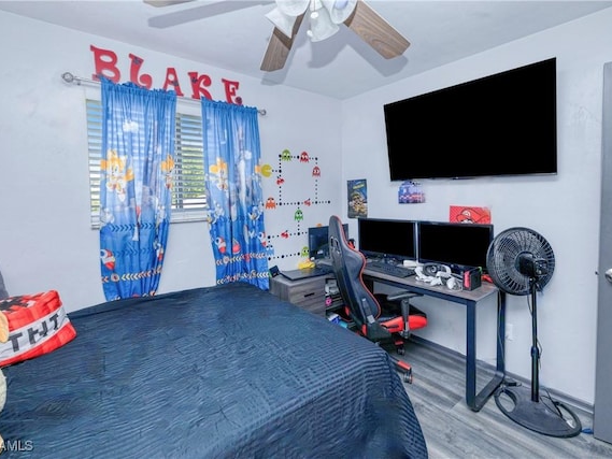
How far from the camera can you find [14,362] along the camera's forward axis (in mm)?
1386

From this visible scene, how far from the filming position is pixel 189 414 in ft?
3.45

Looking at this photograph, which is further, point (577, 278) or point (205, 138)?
point (205, 138)

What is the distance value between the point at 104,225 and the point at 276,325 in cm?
143

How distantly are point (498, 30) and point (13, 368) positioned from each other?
3350 mm

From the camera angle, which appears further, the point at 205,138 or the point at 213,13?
the point at 205,138

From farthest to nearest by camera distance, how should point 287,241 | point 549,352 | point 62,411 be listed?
point 287,241
point 549,352
point 62,411

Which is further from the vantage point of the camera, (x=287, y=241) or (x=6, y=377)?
(x=287, y=241)

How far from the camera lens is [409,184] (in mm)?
2967

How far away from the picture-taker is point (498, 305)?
2.40 m

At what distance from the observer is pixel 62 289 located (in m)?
2.08

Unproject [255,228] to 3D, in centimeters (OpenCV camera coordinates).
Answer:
(-46, -1, 284)

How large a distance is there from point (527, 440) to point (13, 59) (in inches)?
150

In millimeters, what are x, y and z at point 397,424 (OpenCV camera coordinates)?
(411, 878, 1407)

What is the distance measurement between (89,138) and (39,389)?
1.65 meters

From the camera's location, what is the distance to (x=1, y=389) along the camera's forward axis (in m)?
0.91

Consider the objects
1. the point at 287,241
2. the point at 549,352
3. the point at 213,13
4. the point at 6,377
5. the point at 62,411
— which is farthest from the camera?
the point at 287,241

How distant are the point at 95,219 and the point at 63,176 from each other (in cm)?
33

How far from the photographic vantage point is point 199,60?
254cm

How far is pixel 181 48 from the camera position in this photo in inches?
91.7

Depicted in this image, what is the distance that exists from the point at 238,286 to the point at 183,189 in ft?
3.04

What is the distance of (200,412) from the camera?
106 centimetres

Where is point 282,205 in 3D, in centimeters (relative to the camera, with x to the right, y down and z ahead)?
(-24, -24, 313)
